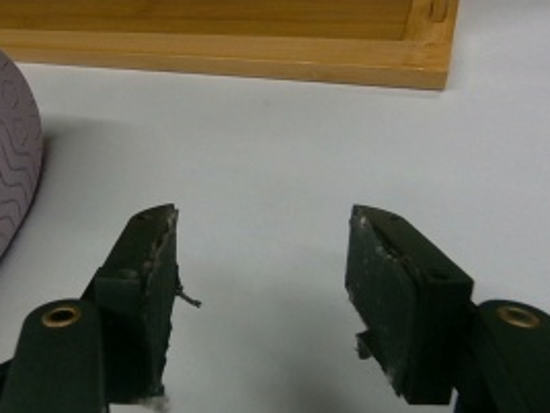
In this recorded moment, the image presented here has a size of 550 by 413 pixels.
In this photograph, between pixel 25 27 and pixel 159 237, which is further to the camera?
pixel 25 27

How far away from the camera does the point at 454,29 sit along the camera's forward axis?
21.6 cm

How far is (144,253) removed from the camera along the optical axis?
0.077 metres

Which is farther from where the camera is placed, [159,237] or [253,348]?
[253,348]

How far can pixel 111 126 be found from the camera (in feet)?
0.675

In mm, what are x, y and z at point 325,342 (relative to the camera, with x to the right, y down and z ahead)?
(14, 40, 132)

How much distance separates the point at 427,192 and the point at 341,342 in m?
0.063

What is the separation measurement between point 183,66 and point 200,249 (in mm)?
109

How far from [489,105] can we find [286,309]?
0.377 ft

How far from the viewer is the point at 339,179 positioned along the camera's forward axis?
0.555 feet

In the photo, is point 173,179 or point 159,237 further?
point 173,179

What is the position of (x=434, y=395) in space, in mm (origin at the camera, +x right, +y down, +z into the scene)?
(26, 31, 77)

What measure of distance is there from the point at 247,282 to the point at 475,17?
169mm

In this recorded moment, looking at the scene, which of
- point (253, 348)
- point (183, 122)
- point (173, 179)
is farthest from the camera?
point (183, 122)

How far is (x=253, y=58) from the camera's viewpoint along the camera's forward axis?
8.20 inches

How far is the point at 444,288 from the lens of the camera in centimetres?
7.1

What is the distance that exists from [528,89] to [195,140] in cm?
13.4

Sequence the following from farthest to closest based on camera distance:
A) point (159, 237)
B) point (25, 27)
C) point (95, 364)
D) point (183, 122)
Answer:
point (25, 27) → point (183, 122) → point (159, 237) → point (95, 364)

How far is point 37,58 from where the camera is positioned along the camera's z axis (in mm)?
248

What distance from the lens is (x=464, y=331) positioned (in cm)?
7.3

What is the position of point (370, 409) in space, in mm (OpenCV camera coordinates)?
(25, 54, 120)

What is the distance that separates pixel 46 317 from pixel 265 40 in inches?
7.16

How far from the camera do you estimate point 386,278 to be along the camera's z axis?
3.26 inches
